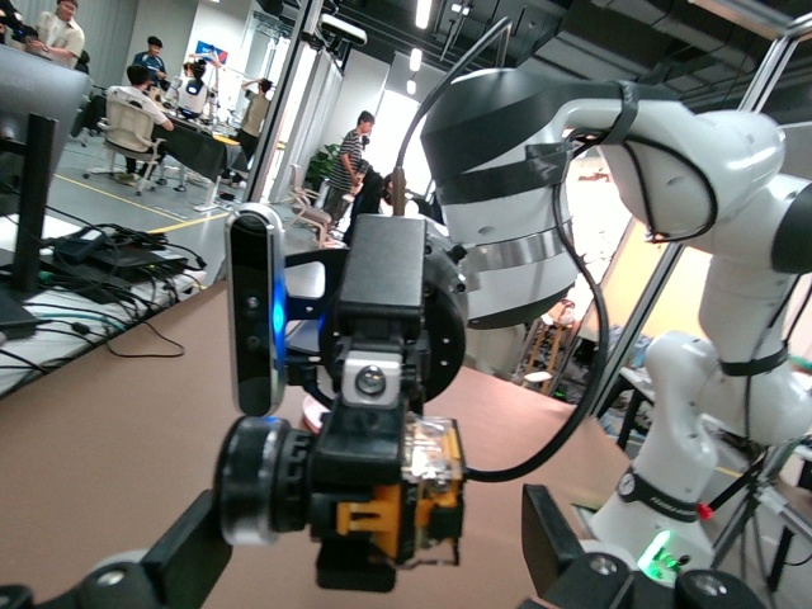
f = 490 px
[request] how much to nudge the hand left or right for the switch at pixel (381, 508)
Answer in cm.
[reply] 0.3 cm right
